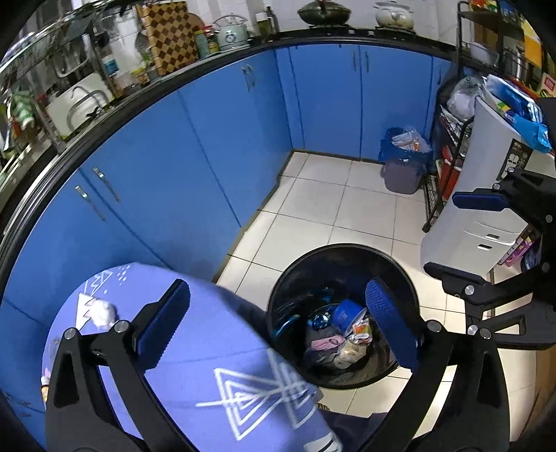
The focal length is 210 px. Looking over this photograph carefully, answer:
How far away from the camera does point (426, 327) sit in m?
0.06

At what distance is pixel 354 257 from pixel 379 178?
3.285ft

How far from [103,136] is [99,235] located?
0.789ft

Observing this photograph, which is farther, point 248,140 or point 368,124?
point 368,124

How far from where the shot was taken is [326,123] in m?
1.17

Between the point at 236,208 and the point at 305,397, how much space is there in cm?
86.2

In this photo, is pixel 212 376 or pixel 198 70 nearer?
pixel 212 376

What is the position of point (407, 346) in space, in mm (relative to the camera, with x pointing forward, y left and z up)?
(61, -50, -47)

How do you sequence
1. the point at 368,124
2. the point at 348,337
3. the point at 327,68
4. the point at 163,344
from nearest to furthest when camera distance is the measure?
the point at 163,344 < the point at 348,337 < the point at 327,68 < the point at 368,124

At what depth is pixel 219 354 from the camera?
19.2 centimetres

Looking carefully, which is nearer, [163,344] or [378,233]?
[163,344]

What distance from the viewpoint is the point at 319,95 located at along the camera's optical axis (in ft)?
3.38

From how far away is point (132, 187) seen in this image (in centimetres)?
46.8

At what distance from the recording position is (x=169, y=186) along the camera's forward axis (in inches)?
23.22

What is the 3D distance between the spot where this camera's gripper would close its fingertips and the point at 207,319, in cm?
14.2

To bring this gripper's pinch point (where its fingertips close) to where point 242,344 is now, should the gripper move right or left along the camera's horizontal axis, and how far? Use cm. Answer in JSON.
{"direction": "left", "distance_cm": 3.6}

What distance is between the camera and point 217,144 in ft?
2.43

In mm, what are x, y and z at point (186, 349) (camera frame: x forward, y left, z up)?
(199, 105, -144)

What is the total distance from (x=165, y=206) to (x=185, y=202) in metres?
0.09

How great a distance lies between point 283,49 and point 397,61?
59.5 cm

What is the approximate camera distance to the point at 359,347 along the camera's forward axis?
0.40 m

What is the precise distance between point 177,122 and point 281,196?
2.445 ft

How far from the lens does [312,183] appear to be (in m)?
1.23

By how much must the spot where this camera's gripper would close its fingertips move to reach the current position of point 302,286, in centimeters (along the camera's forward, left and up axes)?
(24.5, -4.6, -8.0)

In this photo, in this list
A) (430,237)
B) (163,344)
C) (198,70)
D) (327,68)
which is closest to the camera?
(163,344)

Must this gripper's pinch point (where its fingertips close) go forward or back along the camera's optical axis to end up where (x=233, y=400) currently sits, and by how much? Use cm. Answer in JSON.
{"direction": "forward", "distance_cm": 2.6}

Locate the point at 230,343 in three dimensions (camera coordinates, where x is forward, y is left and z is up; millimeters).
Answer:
(199, 50, -128)
